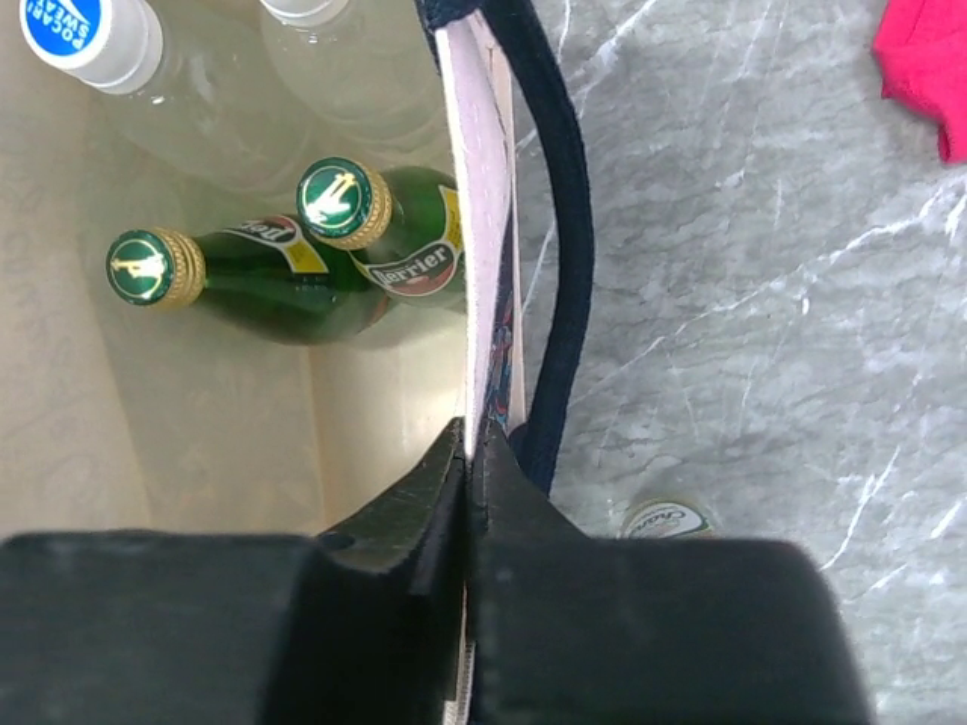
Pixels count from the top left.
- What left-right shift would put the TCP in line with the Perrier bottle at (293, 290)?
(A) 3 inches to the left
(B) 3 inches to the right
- (A) 3 inches to the left
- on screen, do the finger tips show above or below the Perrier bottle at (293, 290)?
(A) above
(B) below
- (B) below
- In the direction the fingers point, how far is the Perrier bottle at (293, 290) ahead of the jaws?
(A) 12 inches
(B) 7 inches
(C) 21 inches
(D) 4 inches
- (D) 4 inches
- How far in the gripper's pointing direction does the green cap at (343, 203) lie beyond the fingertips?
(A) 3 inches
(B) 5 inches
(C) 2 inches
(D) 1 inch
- (A) 3 inches
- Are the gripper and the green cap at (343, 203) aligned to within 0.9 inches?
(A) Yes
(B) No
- (B) No
